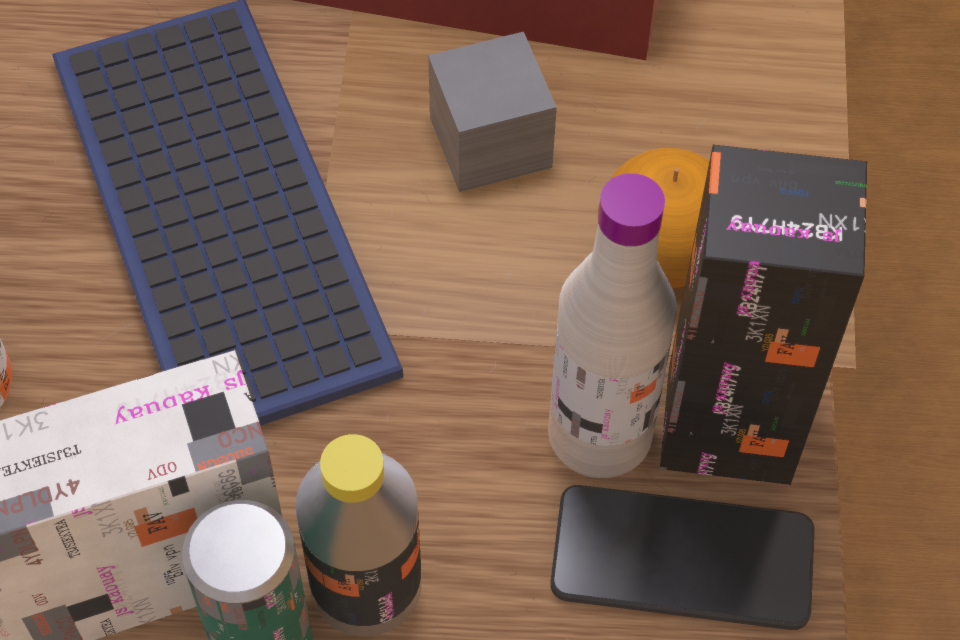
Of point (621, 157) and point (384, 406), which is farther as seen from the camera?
point (621, 157)

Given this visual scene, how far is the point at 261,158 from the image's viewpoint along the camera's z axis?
110.7 cm

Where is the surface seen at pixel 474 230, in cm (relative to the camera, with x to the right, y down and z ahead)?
(-0.3, -5.5, 110.0)

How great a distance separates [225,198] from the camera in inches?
42.96

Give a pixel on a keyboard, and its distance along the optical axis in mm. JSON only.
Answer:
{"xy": [225, 211], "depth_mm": 1086}

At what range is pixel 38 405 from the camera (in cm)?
103.6

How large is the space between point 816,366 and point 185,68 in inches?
18.58

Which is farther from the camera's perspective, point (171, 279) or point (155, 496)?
point (171, 279)

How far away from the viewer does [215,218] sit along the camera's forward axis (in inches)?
42.66

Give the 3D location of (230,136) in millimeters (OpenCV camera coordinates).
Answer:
(-155, -114, 1116)

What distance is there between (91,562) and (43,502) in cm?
5.9

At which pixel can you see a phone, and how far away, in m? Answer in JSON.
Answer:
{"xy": [684, 557], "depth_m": 0.980}

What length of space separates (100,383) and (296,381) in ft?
0.385

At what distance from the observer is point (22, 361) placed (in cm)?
105.1

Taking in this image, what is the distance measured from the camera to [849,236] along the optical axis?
2.742 feet

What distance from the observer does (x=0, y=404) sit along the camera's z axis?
1.028m

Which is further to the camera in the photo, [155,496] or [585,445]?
[585,445]

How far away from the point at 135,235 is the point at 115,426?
242mm

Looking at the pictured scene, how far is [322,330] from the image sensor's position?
104.3cm
